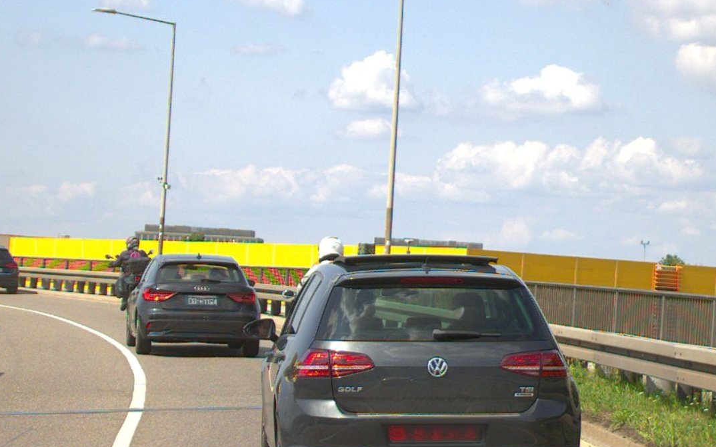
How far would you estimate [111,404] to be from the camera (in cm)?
2176

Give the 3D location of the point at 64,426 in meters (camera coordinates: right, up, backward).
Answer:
(-2.45, -1.68, -19.11)

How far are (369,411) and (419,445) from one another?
1.54ft

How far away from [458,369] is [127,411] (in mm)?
9345

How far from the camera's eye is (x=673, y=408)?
1900cm

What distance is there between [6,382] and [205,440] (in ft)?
23.5

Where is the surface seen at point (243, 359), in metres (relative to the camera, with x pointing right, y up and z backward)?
(-1.51, -1.78, -30.01)

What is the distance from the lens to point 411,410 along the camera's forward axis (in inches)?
471

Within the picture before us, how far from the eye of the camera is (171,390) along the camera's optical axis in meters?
23.8

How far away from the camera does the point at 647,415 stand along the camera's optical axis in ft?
59.9

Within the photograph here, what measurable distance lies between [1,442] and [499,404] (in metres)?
6.50

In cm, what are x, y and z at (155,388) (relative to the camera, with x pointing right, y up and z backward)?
(-212, -172, -2384)

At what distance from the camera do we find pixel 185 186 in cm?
7116

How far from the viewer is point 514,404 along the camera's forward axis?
39.7 ft

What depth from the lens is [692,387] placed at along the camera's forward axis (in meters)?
20.2

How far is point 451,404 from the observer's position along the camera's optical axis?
473 inches
